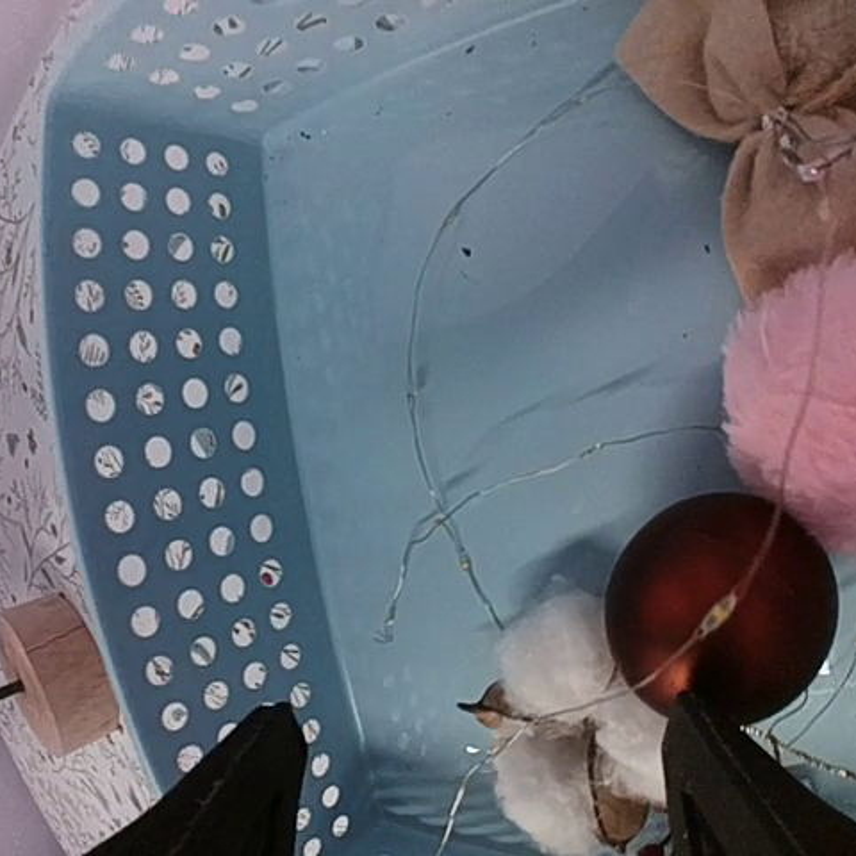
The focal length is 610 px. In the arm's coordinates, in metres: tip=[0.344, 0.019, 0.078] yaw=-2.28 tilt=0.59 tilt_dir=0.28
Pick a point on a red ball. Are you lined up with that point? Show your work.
Red ball: pixel (696, 548)
Going straight down, the gripper lands at: (581, 621)
Error right in the picture ≈ 0.029 m
Error up in the picture ≈ 0.030 m
Picture right, in the arm's axes = (cos(yaw), sin(yaw)) = (cos(-2.28), sin(-2.28)) = (-0.651, -0.759)
Picture up, in the arm's axes = (-sin(yaw), cos(yaw)) = (0.759, -0.651)
Move = error right × picture right + error up × picture up = 0.029 × (-0.651, -0.759) + 0.030 × (0.759, -0.651) = (0.004, -0.042) m
New position = tip + move = (0.344, 0.019) + (0.004, -0.042) = (0.348, -0.023) m
Length of the move = √(0.004² + (-0.042)²) = 0.042 m
Lined up (within 0.02 m)? 0.042 ≥ 0.02, so no
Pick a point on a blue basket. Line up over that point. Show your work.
Blue basket: pixel (261, 161)
Going straight down, the gripper lands at: (581, 621)
Error right in the picture ≈ -0.118 m
Error up in the picture ≈ 0.132 m
Picture right, in the arm's axes = (cos(yaw), sin(yaw)) = (cos(-2.28), sin(-2.28)) = (-0.651, -0.759)
Picture up, in the arm's axes = (-sin(yaw), cos(yaw)) = (0.759, -0.651)
Move = error right × picture right + error up × picture up = -0.118 × (-0.651, -0.759) + 0.132 × (0.759, -0.651) = (0.177, 0.004) m
New position = tip + move = (0.344, 0.019) + (0.177, 0.004) = (0.521, 0.023) m
Length of the move = √(0.177² + 0.004²) = 0.177 m
Already lined up (within 0.02 m)? 0.177 ≥ 0.02, so no
